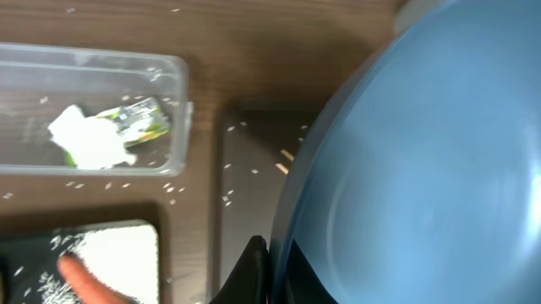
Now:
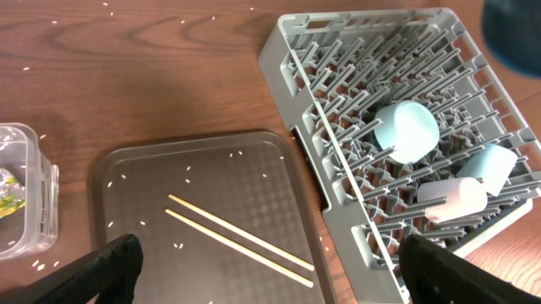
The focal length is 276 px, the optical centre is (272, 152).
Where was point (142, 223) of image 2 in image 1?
[253, 171]
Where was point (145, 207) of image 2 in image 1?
[259, 157]
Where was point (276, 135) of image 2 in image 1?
hidden
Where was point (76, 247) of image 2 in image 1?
[197, 180]
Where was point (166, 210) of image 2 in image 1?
[276, 164]
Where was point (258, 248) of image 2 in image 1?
hidden
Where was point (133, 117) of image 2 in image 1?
[258, 68]
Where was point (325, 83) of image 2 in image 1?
hidden
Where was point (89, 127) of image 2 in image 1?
[219, 71]
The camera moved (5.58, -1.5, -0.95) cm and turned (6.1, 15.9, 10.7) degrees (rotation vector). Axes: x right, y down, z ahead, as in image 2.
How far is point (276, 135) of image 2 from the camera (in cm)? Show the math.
Same point in image 1: hidden, so can't triangulate
Estimated depth ≈ 47.6 cm
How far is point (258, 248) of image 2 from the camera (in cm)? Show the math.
Same point in image 1: hidden, so can't triangulate
Estimated depth ≈ 40.2 cm
